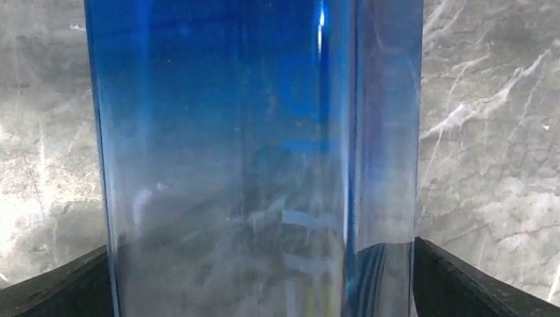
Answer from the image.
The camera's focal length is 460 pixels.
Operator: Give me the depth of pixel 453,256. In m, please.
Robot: 0.120 metres
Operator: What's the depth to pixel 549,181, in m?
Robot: 0.196 metres
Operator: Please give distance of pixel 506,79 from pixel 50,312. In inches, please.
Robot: 7.3 inches
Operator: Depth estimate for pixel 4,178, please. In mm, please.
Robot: 145 millimetres
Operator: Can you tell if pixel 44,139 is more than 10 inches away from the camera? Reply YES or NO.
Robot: NO
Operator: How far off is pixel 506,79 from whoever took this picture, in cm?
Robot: 19.3 centimetres
